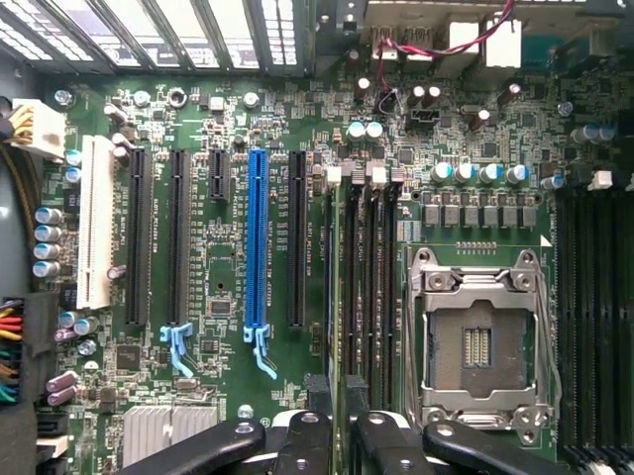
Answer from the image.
Operator: In terms of distance from the camera, does the spot at (447, 119) exceed the ram located at (336, 297)? Format: JSON
Robot: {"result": true}
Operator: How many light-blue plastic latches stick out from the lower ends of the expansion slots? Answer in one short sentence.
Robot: There are two light-blue latches.
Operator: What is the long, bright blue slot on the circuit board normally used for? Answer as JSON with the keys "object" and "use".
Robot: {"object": "blue expansion slot", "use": "plugging in an expansion card, such as a graphics card"}
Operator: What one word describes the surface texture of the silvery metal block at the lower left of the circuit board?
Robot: Ridged
